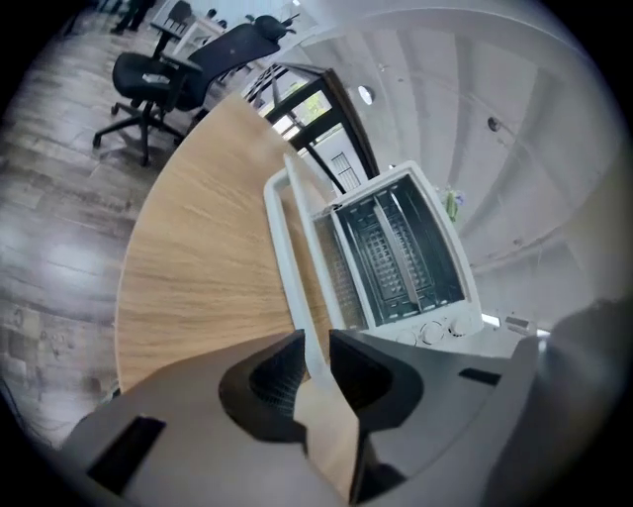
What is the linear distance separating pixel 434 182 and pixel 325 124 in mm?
6760

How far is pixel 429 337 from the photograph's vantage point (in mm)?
254

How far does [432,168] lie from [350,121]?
20.735 ft

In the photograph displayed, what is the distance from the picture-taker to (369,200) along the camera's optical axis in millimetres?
353

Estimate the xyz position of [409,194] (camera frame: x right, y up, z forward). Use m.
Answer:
(0.227, 0.146, 0.307)

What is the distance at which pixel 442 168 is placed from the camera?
3708mm

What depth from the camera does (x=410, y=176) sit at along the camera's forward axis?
11.44 inches

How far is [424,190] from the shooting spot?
0.894ft

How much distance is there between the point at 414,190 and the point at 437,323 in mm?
303

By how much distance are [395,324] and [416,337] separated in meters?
0.058

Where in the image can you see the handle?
[279,231]

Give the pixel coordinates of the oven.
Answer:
(396, 256)

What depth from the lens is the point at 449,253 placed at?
0.246 meters

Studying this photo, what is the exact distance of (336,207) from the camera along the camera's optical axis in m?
0.383

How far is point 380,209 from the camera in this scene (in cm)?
34.8

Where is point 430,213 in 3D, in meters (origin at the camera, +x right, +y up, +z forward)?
(0.251, 0.092, 0.270)
